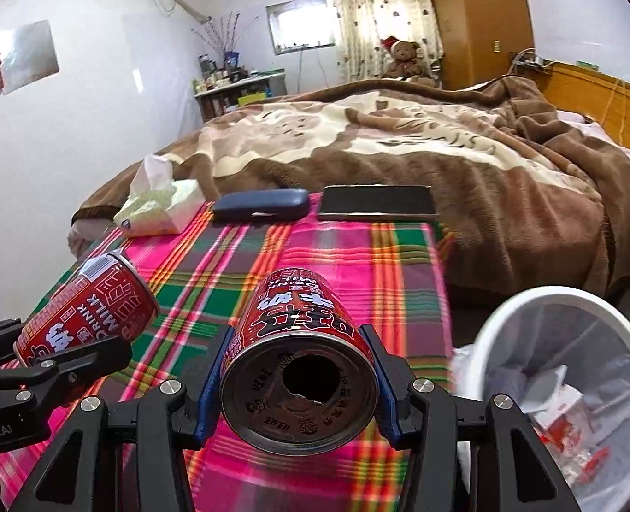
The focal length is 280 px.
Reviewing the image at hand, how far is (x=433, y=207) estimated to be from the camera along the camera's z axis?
1.121ft

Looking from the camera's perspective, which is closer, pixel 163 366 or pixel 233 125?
pixel 163 366

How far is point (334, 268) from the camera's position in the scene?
0.287m

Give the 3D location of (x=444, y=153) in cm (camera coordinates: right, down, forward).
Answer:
(29.4, -22.9, 56.1)

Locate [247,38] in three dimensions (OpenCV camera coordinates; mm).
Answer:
(-582, -2049, 2027)

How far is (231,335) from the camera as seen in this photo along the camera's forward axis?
0.105m

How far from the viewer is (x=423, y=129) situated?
0.768 meters

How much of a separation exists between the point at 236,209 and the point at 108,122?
5.173 ft

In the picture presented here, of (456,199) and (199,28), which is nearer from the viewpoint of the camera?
(456,199)

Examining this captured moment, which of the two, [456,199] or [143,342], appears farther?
[456,199]

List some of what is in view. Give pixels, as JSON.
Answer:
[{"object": "white mesh bin", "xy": [530, 297]}]

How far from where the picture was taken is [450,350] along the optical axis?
198mm

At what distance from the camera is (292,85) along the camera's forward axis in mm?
2290

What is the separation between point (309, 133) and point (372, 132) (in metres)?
0.206

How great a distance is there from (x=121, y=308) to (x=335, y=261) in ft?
0.705

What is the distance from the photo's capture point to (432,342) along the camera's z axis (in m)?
0.206

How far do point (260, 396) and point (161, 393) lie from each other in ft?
0.106

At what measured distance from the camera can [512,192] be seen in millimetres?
484
